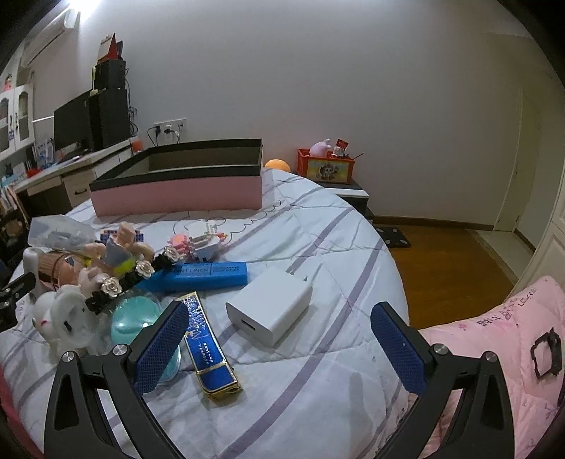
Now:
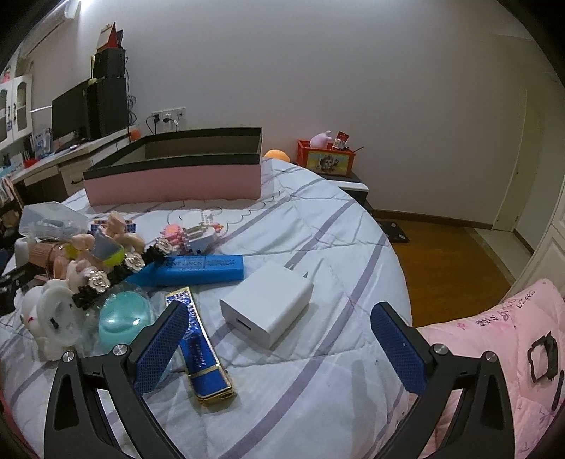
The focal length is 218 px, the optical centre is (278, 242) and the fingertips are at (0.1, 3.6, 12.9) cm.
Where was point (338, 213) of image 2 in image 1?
[336, 220]
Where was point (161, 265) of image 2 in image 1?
[169, 272]
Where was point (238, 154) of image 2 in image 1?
[239, 166]
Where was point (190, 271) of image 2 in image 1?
[197, 277]
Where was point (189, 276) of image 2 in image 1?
[196, 282]
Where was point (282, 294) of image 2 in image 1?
[283, 296]
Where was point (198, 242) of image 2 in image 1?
[204, 250]
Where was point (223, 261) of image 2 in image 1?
[228, 267]
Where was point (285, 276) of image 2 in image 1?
[286, 280]
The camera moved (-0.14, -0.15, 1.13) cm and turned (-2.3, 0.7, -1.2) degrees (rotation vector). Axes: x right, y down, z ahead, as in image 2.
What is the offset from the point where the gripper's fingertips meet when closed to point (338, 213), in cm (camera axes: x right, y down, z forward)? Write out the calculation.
Same point in image 1: (336, 220)
Lens distortion: small
With the camera's turn undone = (336, 220) rotated by (2.3, -0.7, 1.2) degrees = (334, 212)
Parallax in x = 334 - 338 = -4 px, too small to triangulate
Depth: about 24.7 cm
Right of the camera: about 7.0 cm
Down from the camera: about -3.4 cm
From the fingertips = (right, down, depth) - fingertips = (7.0, -3.4, 24.7) - (0.1, 3.6, 12.9) = (6.9, -7.0, 11.8) cm
Between the fingers? no
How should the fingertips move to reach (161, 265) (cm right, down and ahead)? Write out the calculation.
Same point in image 1: (169, 272)
Lens distortion: too large to triangulate
Depth: about 15.0 cm
Right of the camera: about -9.0 cm
Down from the camera: about 1.8 cm
From the fingertips = (right, down, depth) - fingertips = (-9.0, 1.8, 15.0) - (0.1, 3.6, 12.9) = (-9.1, -1.8, 2.1) cm
Between the fingers? no
